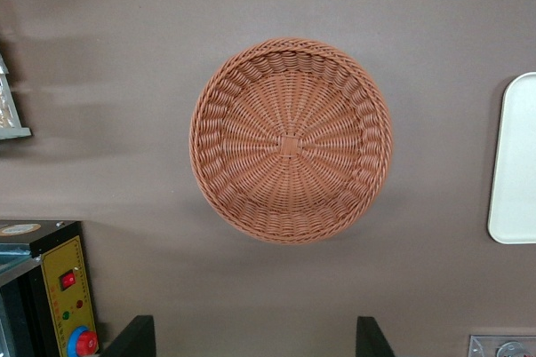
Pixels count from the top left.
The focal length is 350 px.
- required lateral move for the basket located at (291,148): right
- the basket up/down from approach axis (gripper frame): up: 8.6 centimetres
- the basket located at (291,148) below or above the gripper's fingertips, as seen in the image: above
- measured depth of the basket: 54.1 centimetres
